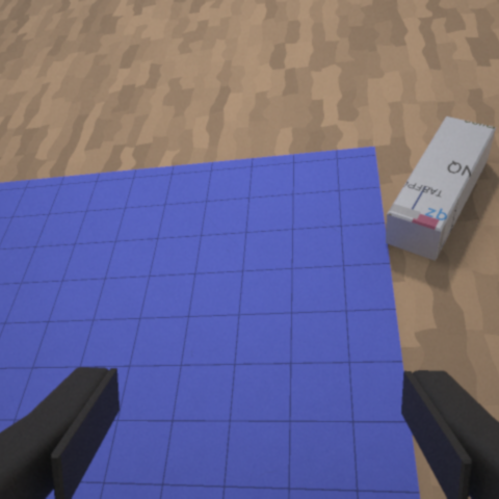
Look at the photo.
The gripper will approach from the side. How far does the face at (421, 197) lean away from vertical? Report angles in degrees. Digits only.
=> 90
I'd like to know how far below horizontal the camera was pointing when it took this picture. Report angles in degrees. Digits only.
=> 51
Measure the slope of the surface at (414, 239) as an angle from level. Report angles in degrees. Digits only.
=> 90
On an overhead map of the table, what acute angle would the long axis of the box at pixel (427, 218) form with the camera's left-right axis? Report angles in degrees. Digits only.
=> 57
